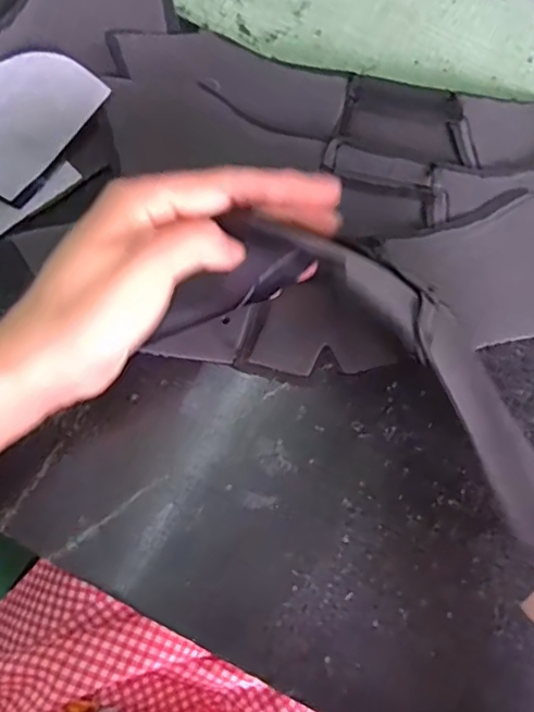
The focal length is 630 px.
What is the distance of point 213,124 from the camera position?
35.5 cm

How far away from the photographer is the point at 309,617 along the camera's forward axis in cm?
30.8

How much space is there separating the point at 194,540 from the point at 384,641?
0.106 metres

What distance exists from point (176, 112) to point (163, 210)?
12.2 centimetres

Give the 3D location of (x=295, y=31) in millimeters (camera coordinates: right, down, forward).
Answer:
(19, -209, 407)

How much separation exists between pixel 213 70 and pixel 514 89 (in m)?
0.191

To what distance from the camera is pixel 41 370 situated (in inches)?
9.47

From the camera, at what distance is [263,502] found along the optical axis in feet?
1.055

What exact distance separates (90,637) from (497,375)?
0.934ft

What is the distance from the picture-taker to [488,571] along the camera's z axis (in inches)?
12.17

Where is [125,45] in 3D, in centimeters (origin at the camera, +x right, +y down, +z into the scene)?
(-7.9, -17.5, 36.0)

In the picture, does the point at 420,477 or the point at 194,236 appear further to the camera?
the point at 420,477

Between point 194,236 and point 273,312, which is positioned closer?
point 194,236

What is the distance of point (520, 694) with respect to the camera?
0.975ft

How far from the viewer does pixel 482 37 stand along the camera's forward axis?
0.403 meters

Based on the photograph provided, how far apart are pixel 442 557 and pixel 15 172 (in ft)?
0.989

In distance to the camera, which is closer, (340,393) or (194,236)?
(194,236)

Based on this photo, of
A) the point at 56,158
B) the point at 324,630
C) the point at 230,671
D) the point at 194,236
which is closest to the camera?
the point at 194,236

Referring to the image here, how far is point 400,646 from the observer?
0.303 meters

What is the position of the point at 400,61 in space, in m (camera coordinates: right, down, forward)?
(0.086, -0.188, 0.398)

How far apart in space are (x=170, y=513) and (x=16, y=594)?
0.563 ft

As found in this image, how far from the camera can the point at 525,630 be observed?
11.91 inches

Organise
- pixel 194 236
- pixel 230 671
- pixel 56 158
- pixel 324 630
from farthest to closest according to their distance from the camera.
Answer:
pixel 230 671, pixel 56 158, pixel 324 630, pixel 194 236
